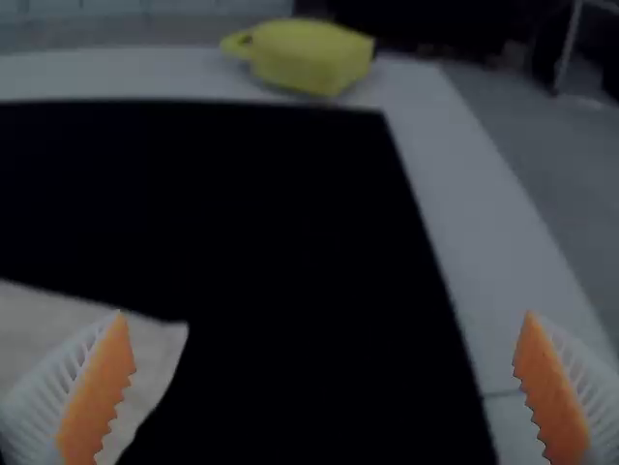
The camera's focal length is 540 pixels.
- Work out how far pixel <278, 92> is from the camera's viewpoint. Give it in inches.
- about 33.2 in
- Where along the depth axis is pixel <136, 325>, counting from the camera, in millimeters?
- about 441 mm
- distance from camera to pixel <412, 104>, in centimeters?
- about 87.7 cm
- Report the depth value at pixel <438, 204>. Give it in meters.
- about 0.658 m
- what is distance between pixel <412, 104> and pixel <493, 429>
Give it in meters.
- about 0.607 m
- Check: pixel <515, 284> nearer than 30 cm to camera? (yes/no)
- no
